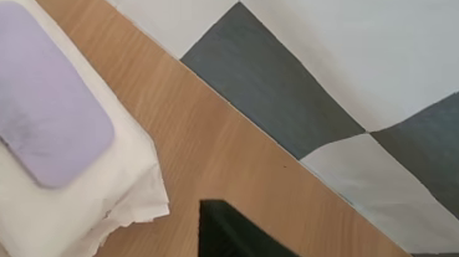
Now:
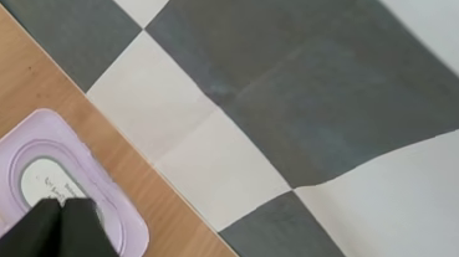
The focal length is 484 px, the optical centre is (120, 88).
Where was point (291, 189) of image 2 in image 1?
[238, 0]
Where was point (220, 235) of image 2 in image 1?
[182, 61]
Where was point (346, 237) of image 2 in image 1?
[286, 28]
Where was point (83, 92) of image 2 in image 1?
out of view
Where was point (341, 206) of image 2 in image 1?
out of view
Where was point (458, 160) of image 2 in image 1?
out of view
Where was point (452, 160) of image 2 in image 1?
out of view
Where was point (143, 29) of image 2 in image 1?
out of view
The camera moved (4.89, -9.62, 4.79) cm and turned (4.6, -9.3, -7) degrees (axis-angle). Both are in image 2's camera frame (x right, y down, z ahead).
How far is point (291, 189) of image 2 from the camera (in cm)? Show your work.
In image 1: (238, 0)
Lens distortion: small
With the camera's turn undone = (238, 0) rotated by (-4.6, 9.3, 7) degrees = (332, 56)
Parallax in y = 56 - 189 = -133 px
Pixels from centre = 56 - 88 = -32 px
Depth = (focal length * move down - pixels from centre * move ahead) / parallax = (484 * (-9.62) - (-32) * 4.79) / (-133) = (-4656.08 - (-153.28)) / (-133) = -4502.8 / (-133) = 33.9 cm
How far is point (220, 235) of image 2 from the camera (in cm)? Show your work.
In image 1: (182, 61)
Lens distortion: small
With the camera's turn undone = (182, 61) rotated by (-4.6, 9.3, 7) degrees = (265, 113)
Parallax in y = 113 - 235 = -122 px
Pixels from centre = 113 - 88 = 25 px
Depth = (focal length * move down - pixels from centre * move ahead) / parallax = (484 * (-9.62) - 25 * 4.79) / (-122) = (-4656.08 - 119.75) / (-122) = -4775.83 / (-122) = 39.1 cm
